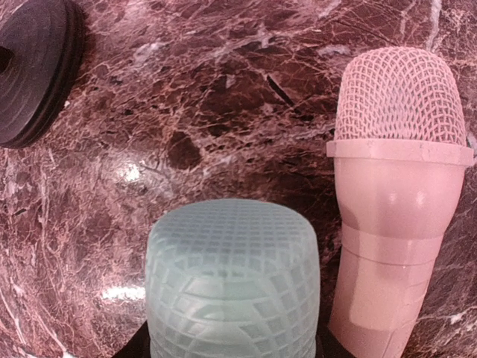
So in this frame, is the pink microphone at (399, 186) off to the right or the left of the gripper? right
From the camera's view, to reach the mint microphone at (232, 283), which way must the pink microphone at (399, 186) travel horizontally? left
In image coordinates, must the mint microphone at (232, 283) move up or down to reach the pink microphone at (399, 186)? up
